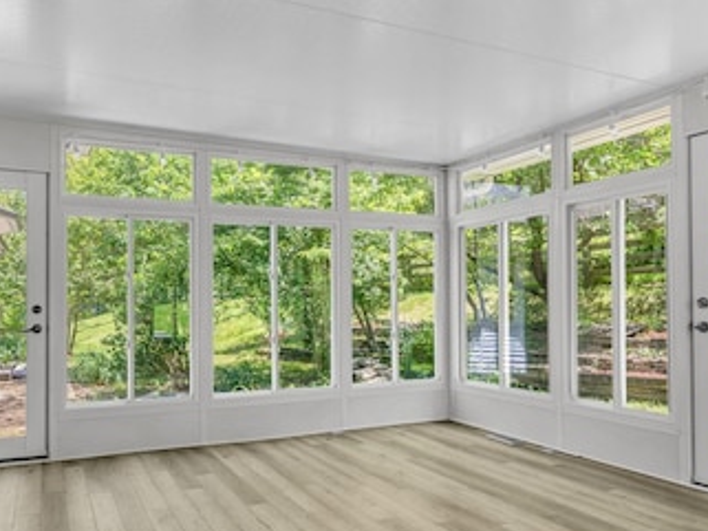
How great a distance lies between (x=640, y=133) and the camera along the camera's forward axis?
4752 mm

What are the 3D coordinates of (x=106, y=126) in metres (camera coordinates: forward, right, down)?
(4.89, -1.98, -1.10)

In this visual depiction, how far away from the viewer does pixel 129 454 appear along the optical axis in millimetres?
4794

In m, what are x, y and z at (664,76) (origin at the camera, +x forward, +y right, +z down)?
(4.20, 1.96, -1.20)

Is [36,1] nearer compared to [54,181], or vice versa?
[36,1]

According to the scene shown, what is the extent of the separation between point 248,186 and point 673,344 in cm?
355

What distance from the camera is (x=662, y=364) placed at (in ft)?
14.7

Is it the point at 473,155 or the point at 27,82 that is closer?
the point at 27,82

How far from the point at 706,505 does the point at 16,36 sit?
4711 mm

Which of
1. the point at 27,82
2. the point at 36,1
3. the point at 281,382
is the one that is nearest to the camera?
the point at 36,1

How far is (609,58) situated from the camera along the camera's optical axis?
3.86m

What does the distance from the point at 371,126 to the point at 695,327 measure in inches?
107

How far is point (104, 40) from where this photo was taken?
3335 mm

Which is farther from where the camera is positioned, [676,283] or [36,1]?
[676,283]

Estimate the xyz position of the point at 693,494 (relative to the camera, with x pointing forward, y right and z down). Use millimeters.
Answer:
(4016, 2110, 1447)

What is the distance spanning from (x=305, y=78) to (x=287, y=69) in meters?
0.19

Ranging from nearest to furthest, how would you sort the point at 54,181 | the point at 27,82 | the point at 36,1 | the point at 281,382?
the point at 36,1, the point at 27,82, the point at 54,181, the point at 281,382

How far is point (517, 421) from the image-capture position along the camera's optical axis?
5556 millimetres

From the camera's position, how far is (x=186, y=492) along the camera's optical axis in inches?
152

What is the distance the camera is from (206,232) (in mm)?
5250

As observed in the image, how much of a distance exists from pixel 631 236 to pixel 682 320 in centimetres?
75

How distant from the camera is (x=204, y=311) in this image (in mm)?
5224

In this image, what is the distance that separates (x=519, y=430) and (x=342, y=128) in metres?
3.01
